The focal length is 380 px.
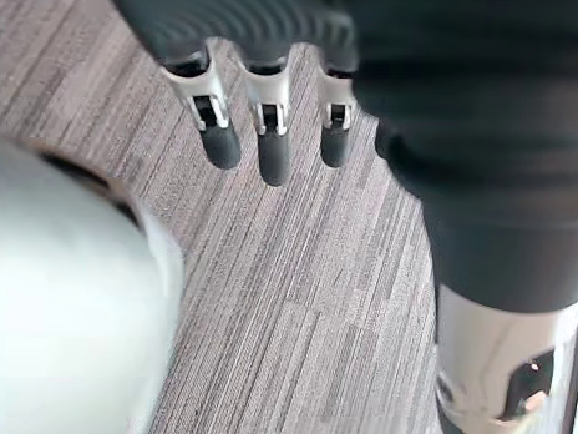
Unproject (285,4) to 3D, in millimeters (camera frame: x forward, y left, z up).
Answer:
(69, 0, 36)

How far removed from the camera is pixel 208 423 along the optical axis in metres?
0.680

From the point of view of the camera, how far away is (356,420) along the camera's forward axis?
34.91 inches

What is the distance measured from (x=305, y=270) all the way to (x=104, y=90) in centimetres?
46.8

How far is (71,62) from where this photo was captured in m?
0.582

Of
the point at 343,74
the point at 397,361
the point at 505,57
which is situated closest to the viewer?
the point at 505,57

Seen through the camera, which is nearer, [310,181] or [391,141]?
[391,141]

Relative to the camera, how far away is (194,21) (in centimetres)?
8.8

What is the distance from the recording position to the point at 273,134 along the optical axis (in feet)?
0.564

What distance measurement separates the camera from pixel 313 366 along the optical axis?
816mm

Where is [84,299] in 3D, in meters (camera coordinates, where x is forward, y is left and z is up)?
(0.161, 0.081, -0.034)

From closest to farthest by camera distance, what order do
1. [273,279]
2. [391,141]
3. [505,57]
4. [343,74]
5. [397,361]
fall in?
1. [505,57]
2. [391,141]
3. [343,74]
4. [273,279]
5. [397,361]

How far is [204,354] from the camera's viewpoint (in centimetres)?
67.8

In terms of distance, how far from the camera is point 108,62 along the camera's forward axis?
0.607m

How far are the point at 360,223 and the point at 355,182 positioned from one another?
0.326 feet

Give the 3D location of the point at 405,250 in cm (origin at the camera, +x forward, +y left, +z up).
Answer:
(99.3, -31.8, -8.8)

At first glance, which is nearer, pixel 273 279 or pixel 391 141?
pixel 391 141

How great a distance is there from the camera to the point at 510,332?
7.5 cm

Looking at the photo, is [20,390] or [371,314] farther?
[371,314]

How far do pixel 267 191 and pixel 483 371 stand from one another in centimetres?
68.0

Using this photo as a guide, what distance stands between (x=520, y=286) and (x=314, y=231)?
0.755 m

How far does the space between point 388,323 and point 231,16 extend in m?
0.967

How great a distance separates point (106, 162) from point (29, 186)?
47.6cm
